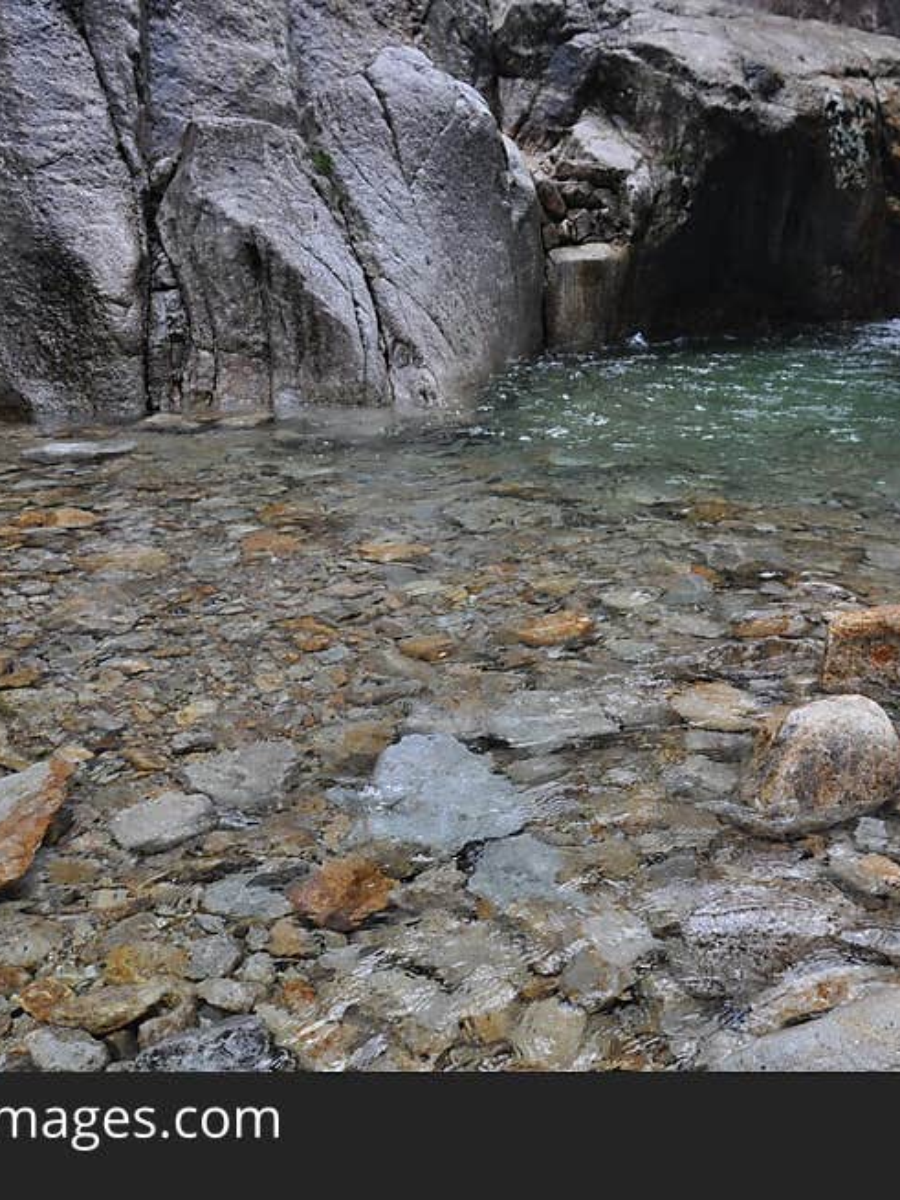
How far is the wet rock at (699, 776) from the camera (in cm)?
251.6
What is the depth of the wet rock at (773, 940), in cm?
197.8
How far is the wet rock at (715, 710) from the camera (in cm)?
289.2
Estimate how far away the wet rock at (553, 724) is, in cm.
282.6
